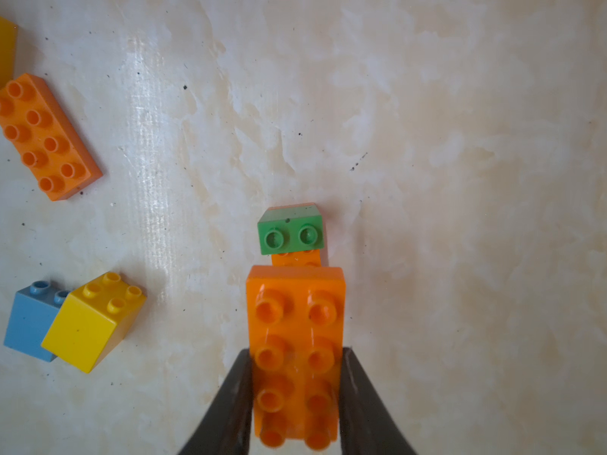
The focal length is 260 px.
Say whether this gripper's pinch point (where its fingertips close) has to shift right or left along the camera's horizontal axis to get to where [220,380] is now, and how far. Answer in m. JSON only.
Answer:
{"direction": "left", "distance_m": 0.060}

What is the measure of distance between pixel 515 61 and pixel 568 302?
164 mm

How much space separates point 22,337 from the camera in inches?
6.36

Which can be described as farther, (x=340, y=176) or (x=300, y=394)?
(x=340, y=176)

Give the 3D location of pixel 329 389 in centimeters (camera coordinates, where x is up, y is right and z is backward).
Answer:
(-5.0, 0.8, -8.6)

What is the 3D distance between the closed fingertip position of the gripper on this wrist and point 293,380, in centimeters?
1.1

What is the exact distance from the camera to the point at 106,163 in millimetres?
159

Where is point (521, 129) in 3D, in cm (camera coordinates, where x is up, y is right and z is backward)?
(6.0, 14.2, -17.1)

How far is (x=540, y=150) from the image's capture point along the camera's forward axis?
0.174 m

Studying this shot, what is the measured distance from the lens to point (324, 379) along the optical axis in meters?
0.086

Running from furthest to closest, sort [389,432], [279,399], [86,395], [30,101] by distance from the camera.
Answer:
[86,395]
[30,101]
[279,399]
[389,432]

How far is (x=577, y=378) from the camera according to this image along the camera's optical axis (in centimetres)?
21.1

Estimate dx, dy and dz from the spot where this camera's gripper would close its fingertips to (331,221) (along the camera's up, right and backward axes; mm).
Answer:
(52, 22, -79)

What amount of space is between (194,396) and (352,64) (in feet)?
0.810

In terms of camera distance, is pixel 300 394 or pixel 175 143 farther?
pixel 175 143

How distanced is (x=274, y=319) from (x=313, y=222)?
4.9 centimetres

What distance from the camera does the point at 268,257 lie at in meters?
0.177

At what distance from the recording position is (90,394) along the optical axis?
191 millimetres

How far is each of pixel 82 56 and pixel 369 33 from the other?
0.176 meters

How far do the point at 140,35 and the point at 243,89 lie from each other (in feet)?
0.222

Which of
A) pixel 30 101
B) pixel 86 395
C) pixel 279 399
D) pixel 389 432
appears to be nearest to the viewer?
pixel 389 432

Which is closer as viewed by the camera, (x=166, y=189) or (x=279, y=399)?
(x=279, y=399)

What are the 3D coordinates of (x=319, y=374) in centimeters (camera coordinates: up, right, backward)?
(-4.3, 0.5, -8.2)

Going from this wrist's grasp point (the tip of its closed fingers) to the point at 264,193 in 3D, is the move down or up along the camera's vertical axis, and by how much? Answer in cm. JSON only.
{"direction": "up", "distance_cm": 6.9}

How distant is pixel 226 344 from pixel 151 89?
16.9 centimetres

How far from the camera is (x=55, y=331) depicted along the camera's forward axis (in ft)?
0.478

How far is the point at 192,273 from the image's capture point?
177mm
